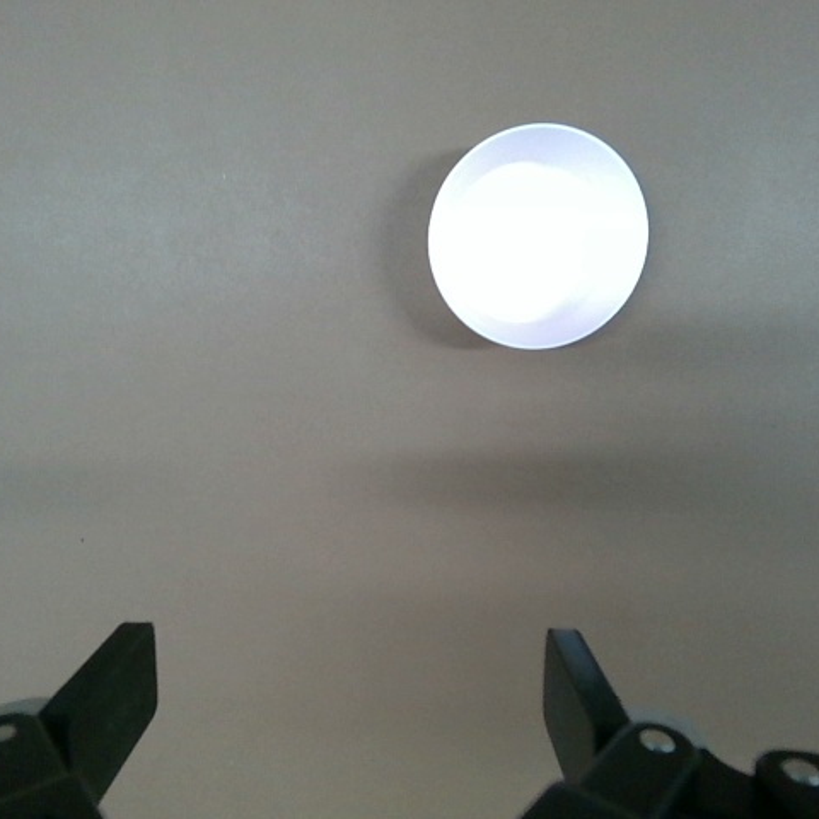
the white bowl near (541,220) real width - 121 millimeters
